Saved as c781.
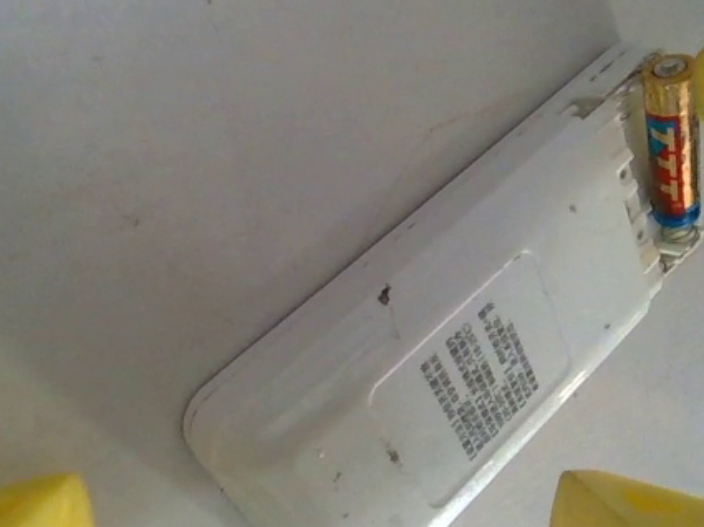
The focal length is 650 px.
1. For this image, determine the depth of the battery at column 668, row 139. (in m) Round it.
approx. 0.13 meters
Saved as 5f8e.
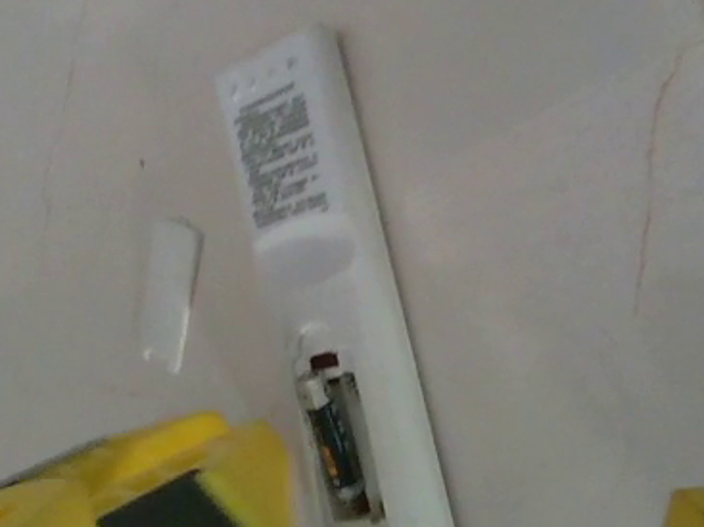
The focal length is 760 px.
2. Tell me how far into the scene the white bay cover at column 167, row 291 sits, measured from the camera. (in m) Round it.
approx. 0.31 meters
